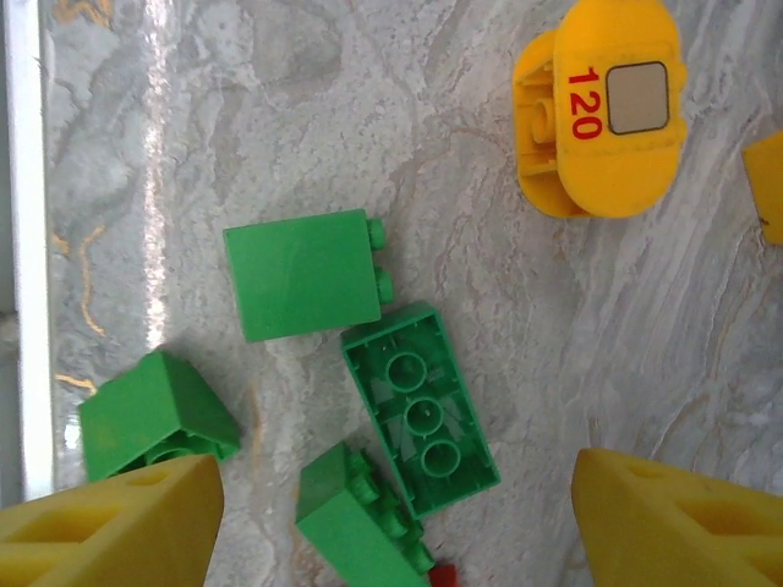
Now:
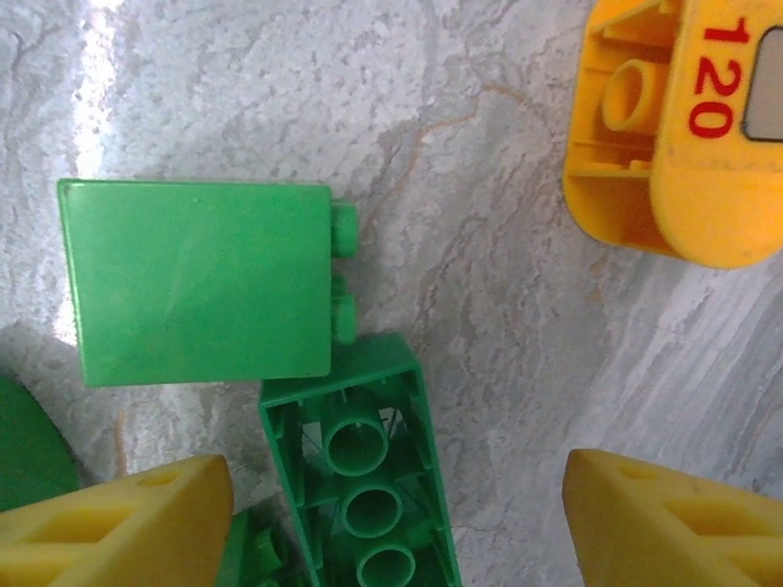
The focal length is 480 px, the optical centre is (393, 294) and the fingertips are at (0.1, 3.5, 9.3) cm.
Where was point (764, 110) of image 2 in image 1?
[621, 116]
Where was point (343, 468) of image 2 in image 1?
[400, 387]
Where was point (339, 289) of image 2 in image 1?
[379, 272]
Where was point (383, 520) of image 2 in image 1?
[432, 422]
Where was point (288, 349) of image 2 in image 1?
[354, 306]
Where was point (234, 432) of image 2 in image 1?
[326, 385]
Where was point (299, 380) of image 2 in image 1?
[363, 328]
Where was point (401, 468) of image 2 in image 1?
[440, 390]
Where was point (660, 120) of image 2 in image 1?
[555, 133]
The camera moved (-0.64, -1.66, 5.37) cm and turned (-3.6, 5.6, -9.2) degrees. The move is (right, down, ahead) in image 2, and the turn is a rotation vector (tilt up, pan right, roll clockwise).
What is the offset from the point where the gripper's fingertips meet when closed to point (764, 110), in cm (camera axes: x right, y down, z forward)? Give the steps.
Match in image 1: (621, 116)
Lens distortion: small
Corrected for the turn = (621, 116) rotated by (3.6, -5.6, 9.2) degrees = (597, 124)
Shift in x = 597 − 764 = -167 px
Pixels from centre = 597 − 393 = 204 px
Depth = (focal length × move right − pixels from centre × move ahead) / shift = (480 × (-0.64) − 204 × 5.37) / (-167) = (-307.2 − 1095.48) / (-167) = -1402.68 / (-167) = 8.4 cm
Right of the camera = (x − centre x) × depth / focal length = (764 − 393) × 8.4 / 480 = 6.5 cm
Down from the camera = (y − centre y) × depth / focal length = (110 − 294) × 8.4 / 480 = -3.2 cm
From the fingertips = (right, down, depth) − fingertips = (6.5, -3.2, 8.4) − (0.1, 3.5, 9.3) = (6.4, -6.7, -0.9) cm
Between the fingers? no
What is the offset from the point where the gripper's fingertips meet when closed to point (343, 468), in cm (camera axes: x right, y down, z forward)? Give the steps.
Match in image 1: (400, 387)
Lens distortion: small
Corrected for the turn = (400, 387) rotated by (3.6, -5.6, 9.2) degrees = (341, 353)
Shift in y = 353 − 468 = -115 px
Pixels from centre = 353 − 294 = 59 px
Depth = (focal length × move down − pixels from centre × move ahead) / shift = (480 × (-1.66) − 59 × 5.37) / (-115) = (-796.8 − 316.83) / (-115) = -1113.63 / (-115) = 9.7 cm
Right of the camera = (x − centre x) × depth / focal length = (343 − 393) × 9.7 / 480 = -1.0 cm
Down from the camera = (y − centre y) × depth / focal length = (468 − 294) × 9.7 / 480 = 3.5 cm
From the fingertips = (right, down, depth) − fingertips = (-1.0, 3.5, 9.7) − (0.1, 3.5, 9.3) = (-1.1, 0.0, 0.4) cm
Between the fingers? yes
